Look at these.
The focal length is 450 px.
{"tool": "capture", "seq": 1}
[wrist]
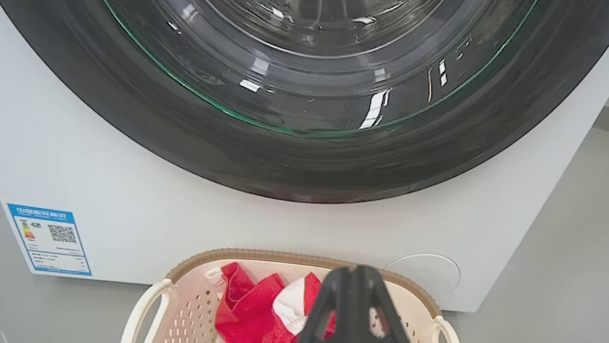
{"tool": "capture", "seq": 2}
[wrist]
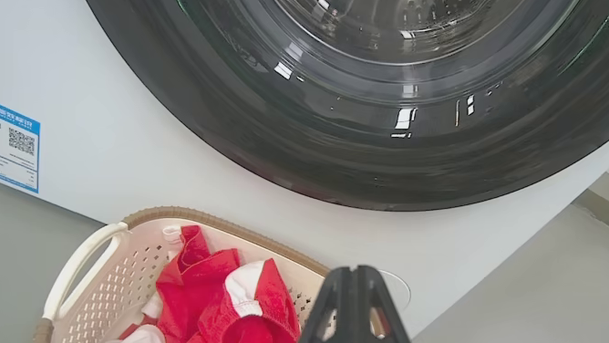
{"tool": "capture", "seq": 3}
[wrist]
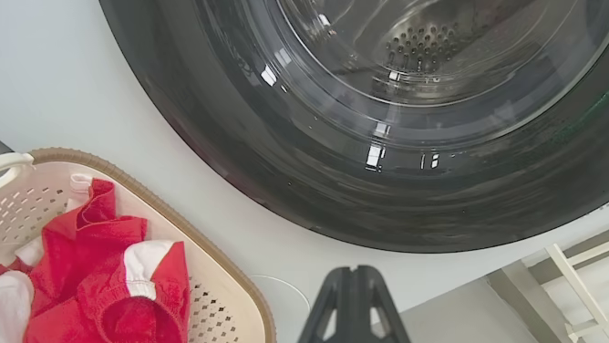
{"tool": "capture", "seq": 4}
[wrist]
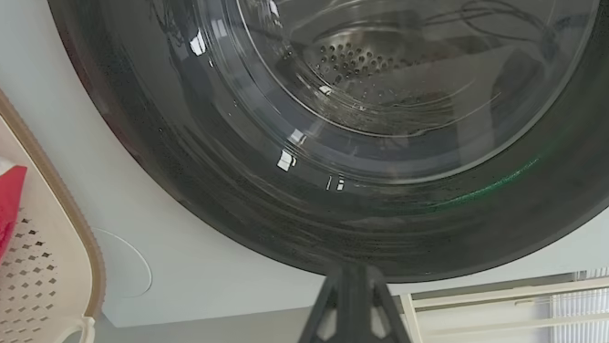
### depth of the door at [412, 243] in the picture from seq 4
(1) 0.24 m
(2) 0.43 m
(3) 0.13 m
2

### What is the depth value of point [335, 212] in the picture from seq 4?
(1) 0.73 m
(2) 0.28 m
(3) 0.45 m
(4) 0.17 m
3

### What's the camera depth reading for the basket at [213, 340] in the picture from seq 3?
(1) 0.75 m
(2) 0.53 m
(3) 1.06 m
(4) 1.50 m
2

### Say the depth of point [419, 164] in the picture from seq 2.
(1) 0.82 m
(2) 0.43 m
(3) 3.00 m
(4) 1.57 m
2

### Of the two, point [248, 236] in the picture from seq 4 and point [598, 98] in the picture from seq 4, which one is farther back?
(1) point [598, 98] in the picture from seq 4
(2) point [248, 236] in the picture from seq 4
2

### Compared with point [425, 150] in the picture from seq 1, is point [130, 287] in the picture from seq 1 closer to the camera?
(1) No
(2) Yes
1

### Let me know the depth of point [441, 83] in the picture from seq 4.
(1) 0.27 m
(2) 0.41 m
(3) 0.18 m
2

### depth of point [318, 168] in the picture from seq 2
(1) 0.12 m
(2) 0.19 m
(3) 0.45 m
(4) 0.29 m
3

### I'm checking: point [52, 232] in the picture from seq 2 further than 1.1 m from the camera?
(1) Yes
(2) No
2

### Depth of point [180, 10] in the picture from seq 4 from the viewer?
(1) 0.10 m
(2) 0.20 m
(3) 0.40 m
3

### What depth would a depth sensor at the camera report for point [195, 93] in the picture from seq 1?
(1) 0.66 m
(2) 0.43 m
2

